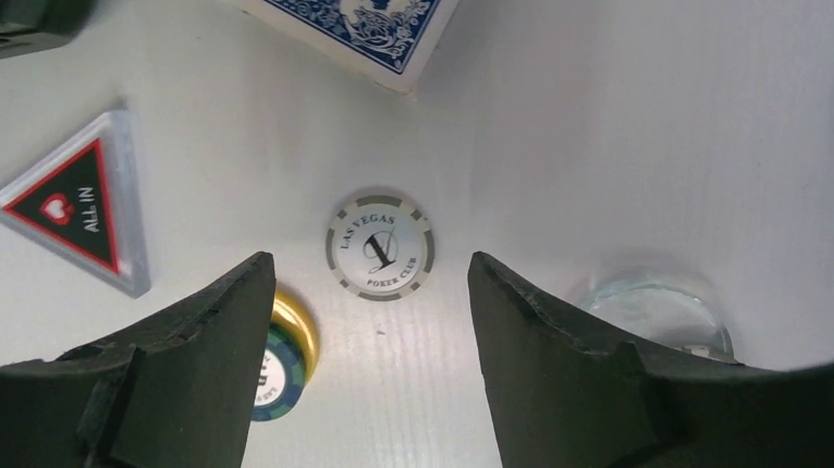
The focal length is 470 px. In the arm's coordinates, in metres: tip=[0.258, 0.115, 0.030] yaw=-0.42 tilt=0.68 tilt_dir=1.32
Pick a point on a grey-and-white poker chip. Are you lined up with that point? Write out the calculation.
Grey-and-white poker chip: at (380, 234)
Where the gripper would land if lowered straight down: (380, 237)
Error right in the image ≈ 0.001 m
Error up in the image ≈ 0.001 m
Image right, in the arm's axes = (cos(yaw), sin(yaw)) = (cos(-0.42), sin(-0.42)) = (0.913, -0.408)
Image up, in the arm's axes = (-sin(yaw), cos(yaw)) = (0.408, 0.913)
Move = error right · image right + error up · image up = 0.001 · (0.913, -0.408) + 0.001 · (0.408, 0.913) = (0.001, 0.001) m
Target = tip + move = (0.258, 0.115) + (0.001, 0.001) = (0.259, 0.116) m
Distance to move = √(0.001² + 0.001²) = 0.001 m
Lined up (within 0.02 m)? 0.001 < 0.02, so yes
